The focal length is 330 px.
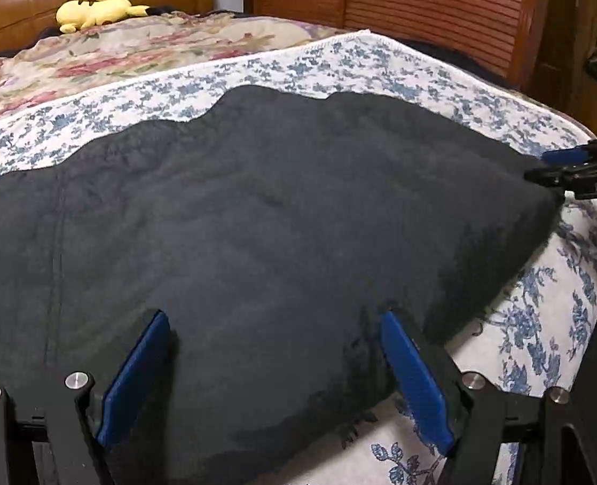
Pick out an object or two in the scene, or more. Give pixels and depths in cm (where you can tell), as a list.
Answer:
- large black garment (229,219)
- blue-flowered bed cover (336,59): 63.8 cm

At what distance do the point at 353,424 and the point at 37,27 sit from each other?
6.160 ft

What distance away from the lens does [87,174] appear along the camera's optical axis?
0.238 m

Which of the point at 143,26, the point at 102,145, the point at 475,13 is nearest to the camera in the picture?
the point at 102,145

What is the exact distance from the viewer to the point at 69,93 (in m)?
0.504

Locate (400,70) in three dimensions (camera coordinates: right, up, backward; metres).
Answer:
(0.216, 0.350, -0.593)

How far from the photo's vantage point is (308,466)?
0.118m

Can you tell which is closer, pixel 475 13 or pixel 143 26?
pixel 475 13

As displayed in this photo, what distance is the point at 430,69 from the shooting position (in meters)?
0.596

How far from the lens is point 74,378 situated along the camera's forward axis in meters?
0.066

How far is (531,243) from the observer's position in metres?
0.191

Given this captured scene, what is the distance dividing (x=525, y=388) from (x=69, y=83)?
3.015 ft

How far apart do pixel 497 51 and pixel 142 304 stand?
2.984 feet

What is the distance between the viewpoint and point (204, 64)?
603mm

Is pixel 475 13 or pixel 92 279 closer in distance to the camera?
pixel 92 279

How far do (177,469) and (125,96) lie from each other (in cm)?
56.4

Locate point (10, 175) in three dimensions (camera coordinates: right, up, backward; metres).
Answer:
(-0.306, 0.070, -0.247)

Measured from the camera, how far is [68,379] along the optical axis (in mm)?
65
